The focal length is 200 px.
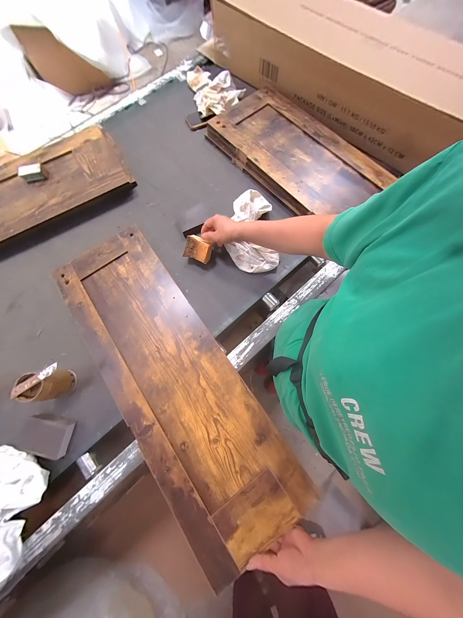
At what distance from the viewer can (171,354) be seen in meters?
0.50

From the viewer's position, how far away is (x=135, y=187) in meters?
0.64

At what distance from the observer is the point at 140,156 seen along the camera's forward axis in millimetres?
659

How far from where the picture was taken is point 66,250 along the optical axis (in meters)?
0.57

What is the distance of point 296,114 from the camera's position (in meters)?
0.64

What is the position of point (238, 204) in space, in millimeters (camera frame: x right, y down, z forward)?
(20, -289, 547)

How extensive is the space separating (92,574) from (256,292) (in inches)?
55.63

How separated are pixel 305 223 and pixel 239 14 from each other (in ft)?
2.64

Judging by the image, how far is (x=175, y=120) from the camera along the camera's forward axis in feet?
2.31

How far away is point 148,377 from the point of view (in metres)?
0.48

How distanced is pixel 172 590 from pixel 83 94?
3.39 m

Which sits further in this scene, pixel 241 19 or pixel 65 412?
pixel 241 19

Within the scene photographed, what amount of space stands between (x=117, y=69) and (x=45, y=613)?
3.31m

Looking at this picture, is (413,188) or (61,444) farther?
(61,444)

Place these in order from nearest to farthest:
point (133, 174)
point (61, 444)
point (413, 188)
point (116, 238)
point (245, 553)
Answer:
point (413, 188)
point (245, 553)
point (61, 444)
point (116, 238)
point (133, 174)

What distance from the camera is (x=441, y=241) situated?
0.15 m

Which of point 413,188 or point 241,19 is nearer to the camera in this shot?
point 413,188

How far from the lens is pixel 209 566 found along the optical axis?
0.38 meters

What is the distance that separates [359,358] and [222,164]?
723 mm

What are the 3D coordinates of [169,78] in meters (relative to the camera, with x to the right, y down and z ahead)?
(-0.242, -0.892, 0.764)

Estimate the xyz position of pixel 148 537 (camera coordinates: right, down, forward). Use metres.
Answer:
(-0.439, 1.210, 1.047)

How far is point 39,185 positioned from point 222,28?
34.21 inches

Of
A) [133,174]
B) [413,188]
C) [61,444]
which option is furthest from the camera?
[133,174]
